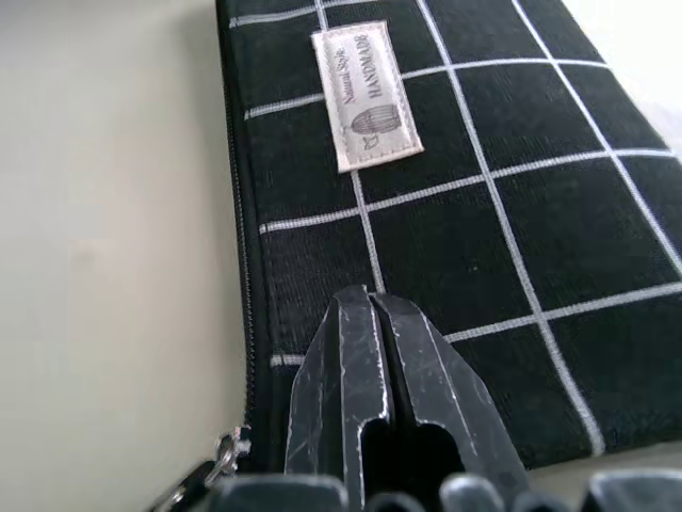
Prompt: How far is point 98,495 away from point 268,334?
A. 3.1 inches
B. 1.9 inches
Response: B

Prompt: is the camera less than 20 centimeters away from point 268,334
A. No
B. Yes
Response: B

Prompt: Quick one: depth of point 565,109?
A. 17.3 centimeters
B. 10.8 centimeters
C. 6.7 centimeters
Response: B

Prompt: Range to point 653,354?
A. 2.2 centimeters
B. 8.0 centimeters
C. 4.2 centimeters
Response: B

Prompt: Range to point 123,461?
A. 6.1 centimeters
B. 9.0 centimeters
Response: B

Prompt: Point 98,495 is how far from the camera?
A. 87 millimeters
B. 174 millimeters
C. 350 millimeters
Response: A

